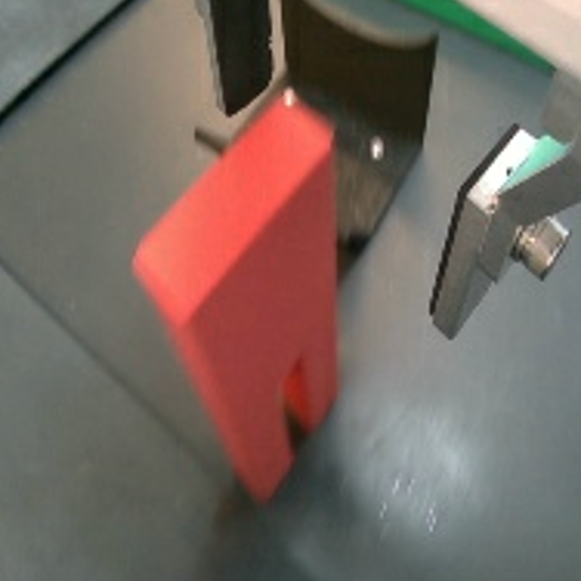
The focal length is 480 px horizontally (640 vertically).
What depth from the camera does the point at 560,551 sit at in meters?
0.23

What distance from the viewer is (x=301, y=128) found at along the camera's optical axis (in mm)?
152

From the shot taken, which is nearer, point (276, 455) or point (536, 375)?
point (276, 455)

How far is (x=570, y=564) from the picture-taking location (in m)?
0.23

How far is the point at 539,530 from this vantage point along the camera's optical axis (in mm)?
237

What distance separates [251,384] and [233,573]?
0.08 meters

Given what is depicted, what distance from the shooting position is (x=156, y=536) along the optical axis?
214 millimetres

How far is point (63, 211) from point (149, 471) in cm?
18.0

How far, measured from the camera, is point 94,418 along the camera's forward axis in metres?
0.25

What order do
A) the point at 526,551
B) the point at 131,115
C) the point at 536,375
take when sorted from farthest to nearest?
the point at 131,115
the point at 536,375
the point at 526,551

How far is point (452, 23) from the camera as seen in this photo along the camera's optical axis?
39.4cm

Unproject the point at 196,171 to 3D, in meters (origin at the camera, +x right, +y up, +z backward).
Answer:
(-0.068, 0.065, -0.355)

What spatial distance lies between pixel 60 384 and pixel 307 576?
0.15m

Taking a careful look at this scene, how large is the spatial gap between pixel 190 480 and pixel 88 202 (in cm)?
18.6

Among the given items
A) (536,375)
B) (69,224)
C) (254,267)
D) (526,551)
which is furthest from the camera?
(69,224)

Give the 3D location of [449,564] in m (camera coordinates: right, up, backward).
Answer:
(0.079, -0.101, -0.235)

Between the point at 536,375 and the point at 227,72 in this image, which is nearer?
the point at 227,72

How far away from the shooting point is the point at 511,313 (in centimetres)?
28.5

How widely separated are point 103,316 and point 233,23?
207mm

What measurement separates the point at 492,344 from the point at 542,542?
0.08m

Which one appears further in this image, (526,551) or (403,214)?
(403,214)

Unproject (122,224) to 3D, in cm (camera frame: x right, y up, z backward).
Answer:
(-11.7, 3.5, -34.1)

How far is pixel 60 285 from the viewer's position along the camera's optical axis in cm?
32.5
